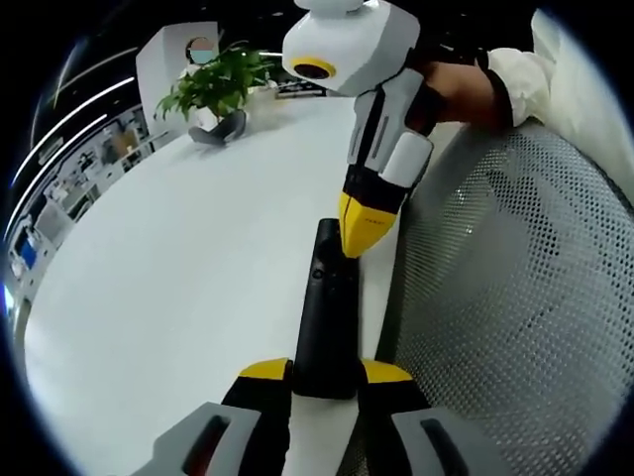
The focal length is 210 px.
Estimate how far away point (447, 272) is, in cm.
13.5
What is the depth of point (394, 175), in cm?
10.1
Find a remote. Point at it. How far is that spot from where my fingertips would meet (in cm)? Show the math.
Where the fingertips would meet: at (323, 334), depth: about 12.4 cm
Remote: at (326, 313), depth: about 13.6 cm
Forward = object depth - fingertip depth = 13.6 - 12.4 = 1.2 cm
Right of the fingertips: about 0.2 cm
Down from the fingertips: about -1.1 cm
Total distance = sqrt(forward^2 + right^2 + down^2) = sqrt(1.2^2 + 0.2^2 + (-1.1)^2) = 1.6 cm
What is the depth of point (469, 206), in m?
0.133
